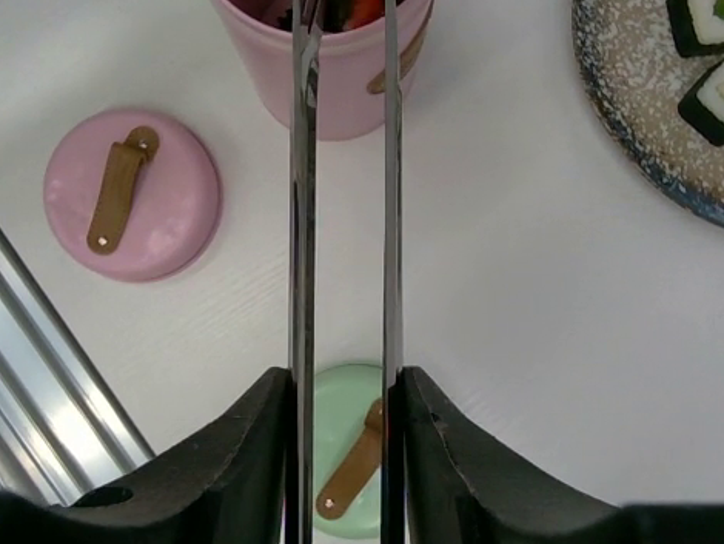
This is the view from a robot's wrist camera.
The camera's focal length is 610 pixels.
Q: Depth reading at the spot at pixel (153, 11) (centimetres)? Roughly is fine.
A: 39 cm
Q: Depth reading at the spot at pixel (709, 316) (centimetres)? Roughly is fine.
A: 38 cm
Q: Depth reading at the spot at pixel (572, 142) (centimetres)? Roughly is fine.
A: 39 cm
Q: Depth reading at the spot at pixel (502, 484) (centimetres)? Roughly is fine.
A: 8 cm
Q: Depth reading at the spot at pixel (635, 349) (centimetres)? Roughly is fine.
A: 38 cm
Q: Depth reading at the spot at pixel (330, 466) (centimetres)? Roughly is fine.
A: 37 cm
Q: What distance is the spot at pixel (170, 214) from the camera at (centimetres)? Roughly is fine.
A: 37 cm
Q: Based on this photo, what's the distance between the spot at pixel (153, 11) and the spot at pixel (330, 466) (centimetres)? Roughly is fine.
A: 31 cm
